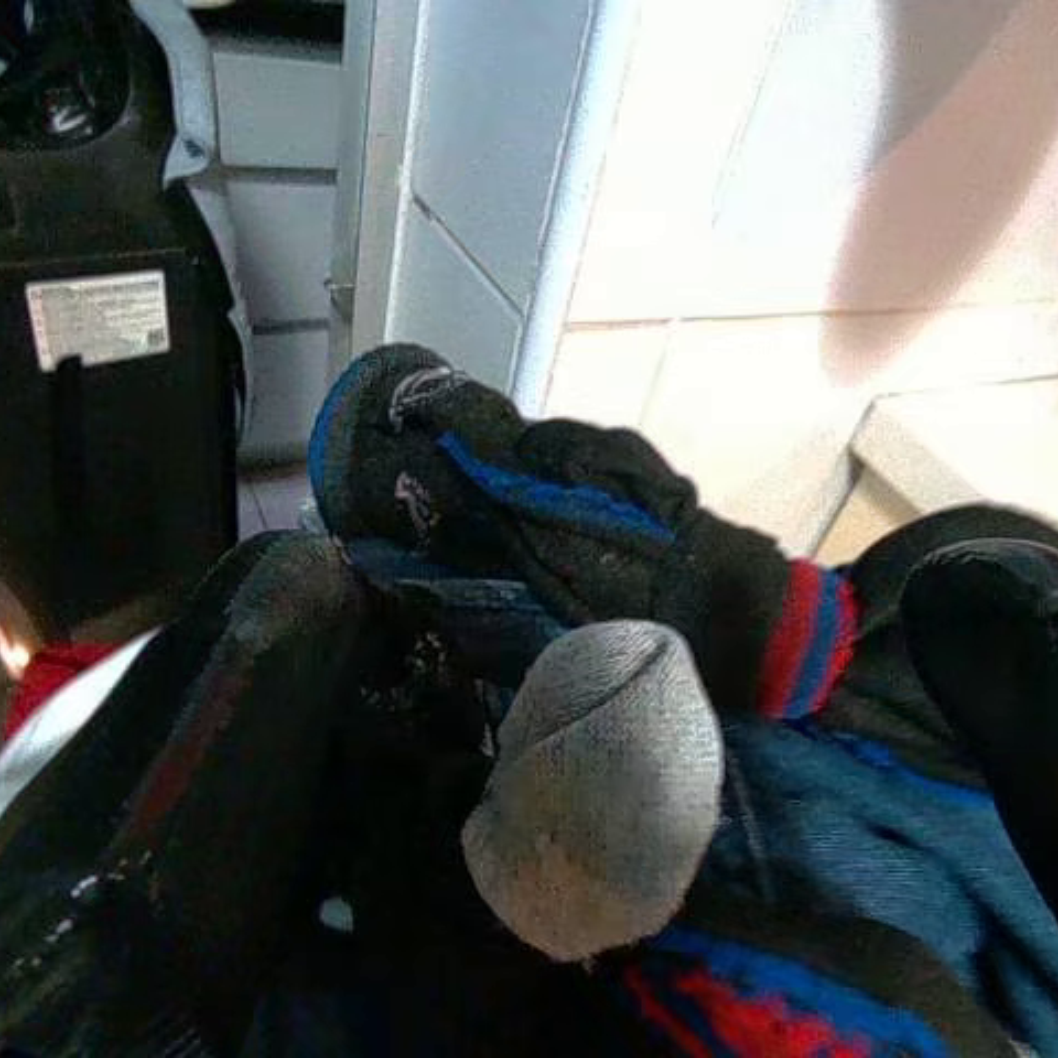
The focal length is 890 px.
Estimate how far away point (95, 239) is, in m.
0.448
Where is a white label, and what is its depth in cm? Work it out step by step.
Location: (98, 320)
Opposite edges: (94, 277), (103, 365)
Size in the image = √((103 - 94)² + (365 - 277)²) = 88 px
Real size ≈ 4.9 cm
Depth = focal length · real size / size in the image = 890 · 4.9 / 88 = 49.6 cm
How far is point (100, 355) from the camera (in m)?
0.485
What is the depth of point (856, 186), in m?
0.373
